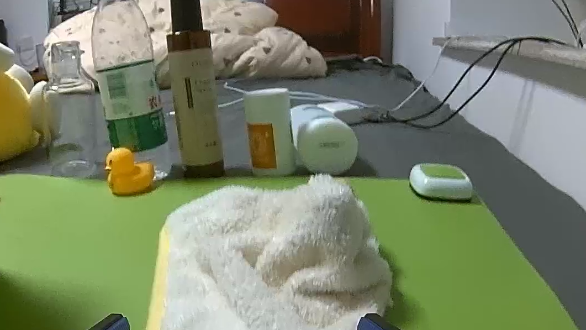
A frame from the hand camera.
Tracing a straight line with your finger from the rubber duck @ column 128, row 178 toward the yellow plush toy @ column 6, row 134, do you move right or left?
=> Left
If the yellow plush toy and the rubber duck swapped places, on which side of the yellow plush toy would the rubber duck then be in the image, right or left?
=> Left
